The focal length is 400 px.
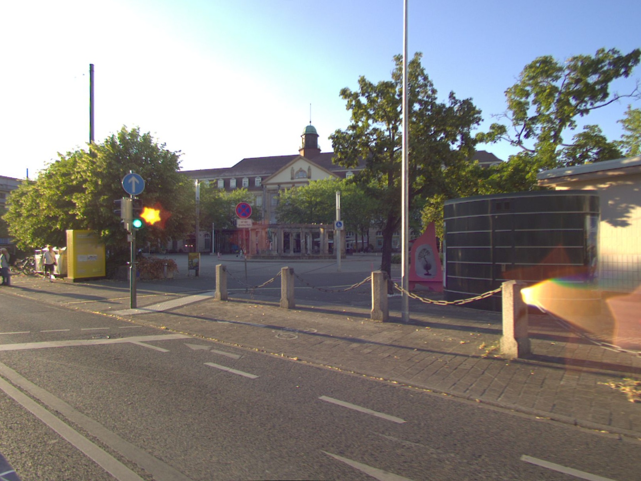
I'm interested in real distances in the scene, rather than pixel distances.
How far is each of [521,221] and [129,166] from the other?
61.0ft

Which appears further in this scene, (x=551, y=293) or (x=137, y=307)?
(x=137, y=307)

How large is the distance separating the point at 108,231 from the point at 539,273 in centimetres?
1710

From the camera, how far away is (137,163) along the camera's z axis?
18.5m

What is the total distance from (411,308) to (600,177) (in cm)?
782

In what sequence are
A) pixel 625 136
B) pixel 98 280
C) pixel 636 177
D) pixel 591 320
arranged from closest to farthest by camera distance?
pixel 591 320 < pixel 636 177 < pixel 98 280 < pixel 625 136

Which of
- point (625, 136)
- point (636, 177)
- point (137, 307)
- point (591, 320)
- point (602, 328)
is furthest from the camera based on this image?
point (625, 136)

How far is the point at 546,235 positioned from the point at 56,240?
2586 cm

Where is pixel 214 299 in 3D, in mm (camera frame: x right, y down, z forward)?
(-3410, 1826, 12537)

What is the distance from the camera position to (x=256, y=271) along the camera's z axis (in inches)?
1075

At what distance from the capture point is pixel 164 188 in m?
19.2

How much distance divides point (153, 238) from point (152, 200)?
6.18ft

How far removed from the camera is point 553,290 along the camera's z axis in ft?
29.6

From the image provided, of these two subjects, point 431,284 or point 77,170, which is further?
point 77,170

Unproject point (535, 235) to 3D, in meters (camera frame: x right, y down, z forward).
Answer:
(4.67, -0.10, 9.14)

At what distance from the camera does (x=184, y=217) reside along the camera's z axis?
19614mm

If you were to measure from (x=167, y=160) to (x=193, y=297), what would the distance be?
10220 millimetres

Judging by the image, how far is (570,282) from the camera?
8988mm

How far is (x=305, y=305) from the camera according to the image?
10.9 metres

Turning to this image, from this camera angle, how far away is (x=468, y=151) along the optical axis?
44.3ft

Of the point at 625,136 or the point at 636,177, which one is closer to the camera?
the point at 636,177

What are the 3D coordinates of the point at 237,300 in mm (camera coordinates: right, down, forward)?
(-2544, 1788, 12046)

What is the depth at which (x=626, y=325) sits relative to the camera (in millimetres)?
8005
